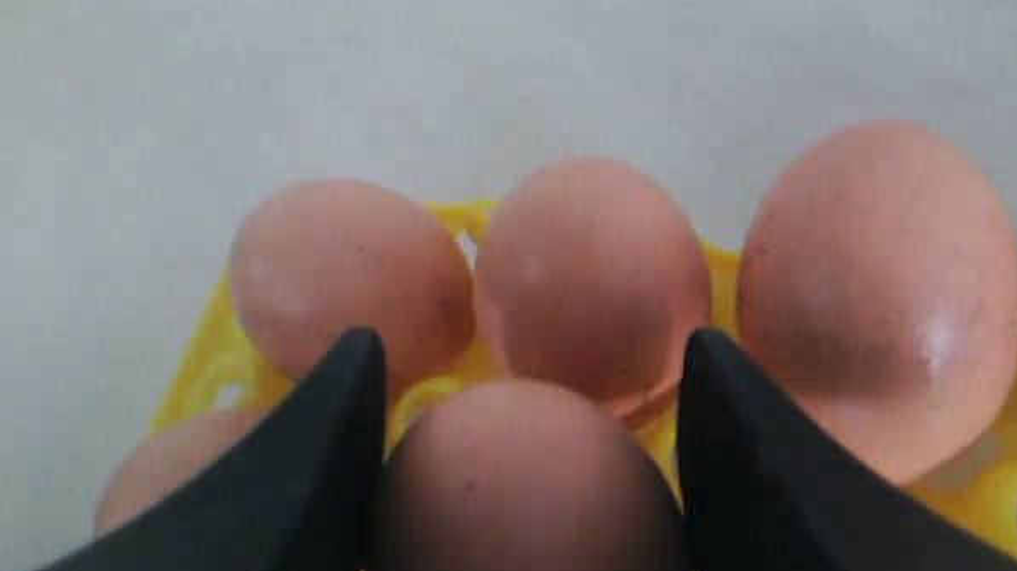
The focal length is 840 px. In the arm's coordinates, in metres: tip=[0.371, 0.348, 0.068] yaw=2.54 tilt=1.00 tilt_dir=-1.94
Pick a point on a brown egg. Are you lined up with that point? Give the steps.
Brown egg: at (520, 500)
Spot straight below the gripper: (538, 390)
Offset right in the picture ≈ 0.004 m
Offset up in the picture ≈ -0.019 m
Picture right, in the arm's axes = (cos(yaw), sin(yaw)) = (cos(2.54), sin(2.54)) = (-0.824, 0.566)
Picture up, in the arm's axes = (-sin(yaw), cos(yaw)) = (-0.566, -0.824)
Move = offset right × picture right + offset up × picture up = 0.004 × (-0.824, 0.566) + (-0.019) × (-0.566, -0.824) = (0.007, 0.018) m
New position = tip + move = (0.371, 0.348) + (0.007, 0.018) = (0.378, 0.366) m
Length of the move = √(0.007² + 0.018²) = 0.019 m
Lined up (within 0.02 m)? 0.019 < 0.02, so yes
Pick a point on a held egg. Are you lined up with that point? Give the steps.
Held egg: at (588, 270)
Spot straight below the gripper: (538, 390)
Offset right in the picture ≈ 0.007 m
Offset up in the picture ≈ 0.020 m
Picture right, in the arm's axes = (cos(yaw), sin(yaw)) = (cos(2.54), sin(2.54)) = (-0.824, 0.566)
Picture up, in the arm's axes = (-sin(yaw), cos(yaw)) = (-0.566, -0.824)
Move = offset right × picture right + offset up × picture up = 0.007 × (-0.824, 0.566) + 0.020 × (-0.566, -0.824) = (-0.017, -0.013) m
New position = tip + move = (0.371, 0.348) + (-0.017, -0.013) = (0.354, 0.335) m
Length of the move = √((-0.017)² + (-0.013)²) = 0.021 m
Lined up (within 0.02 m)? 0.021 ≥ 0.02, so no
